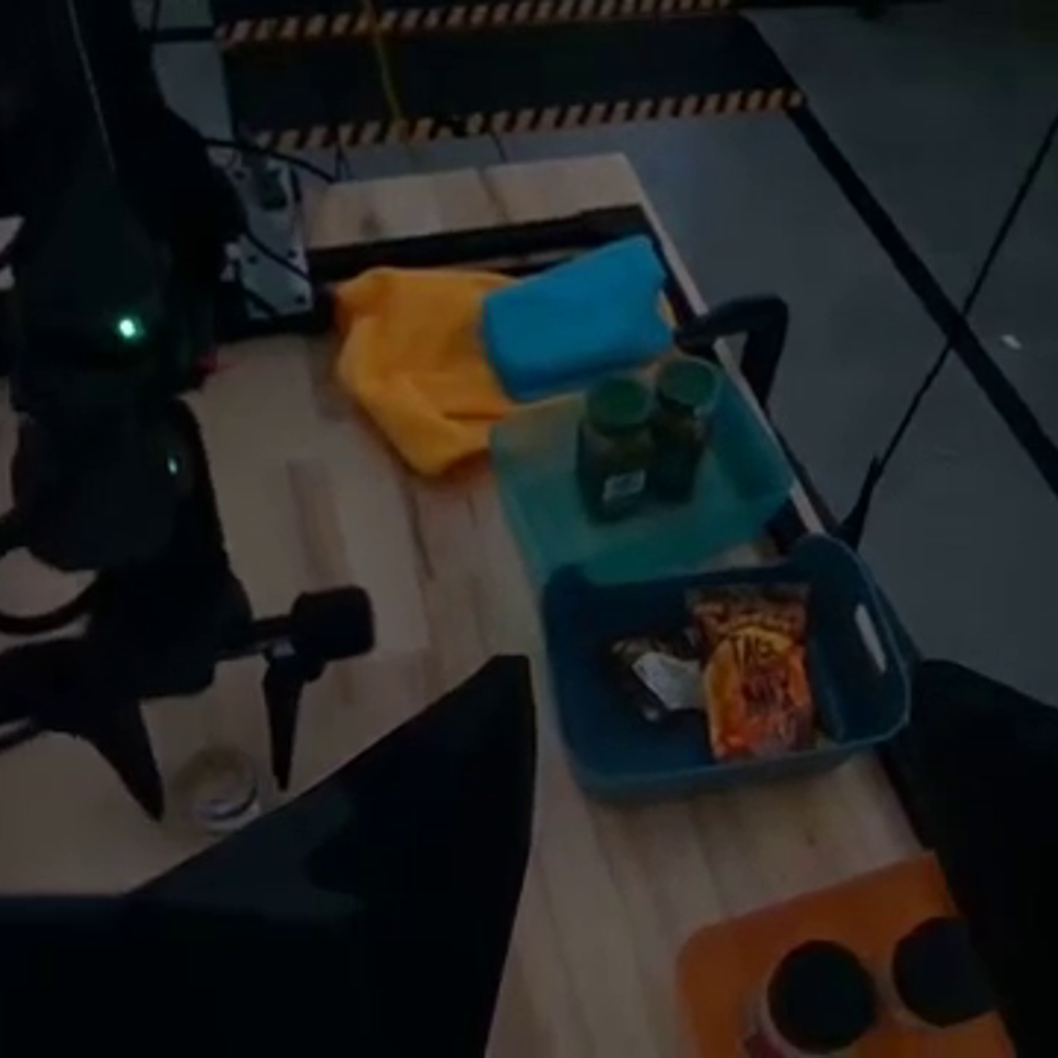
Which has less clearance from the photo's bottom edge, the green-lidded jar seen at (618, 409) or the small jar seen at (812, 1015)?
A: the small jar
B: the green-lidded jar
Answer: A
If both were identical tools, which would look larger to this wrist camera, the small jar seen at (812, 1015) or the green-lidded jar seen at (618, 409)?
A: the small jar
B: the green-lidded jar
Answer: A
With x set to the small jar seen at (812, 1015)'s center column, would img[:, x:] contain the green-lidded jar seen at (618, 409)'s center?
A: no
B: yes
Answer: A
Would pushing the green-lidded jar seen at (618, 409) to the left, as seen from the camera, move it toward the small jar seen at (812, 1015)?
A: yes
B: no
Answer: B
With the gripper at the image centre, which of its sides is more likely to bump the lid seen at (689, 380), right or left?
A: left
B: right
Answer: B
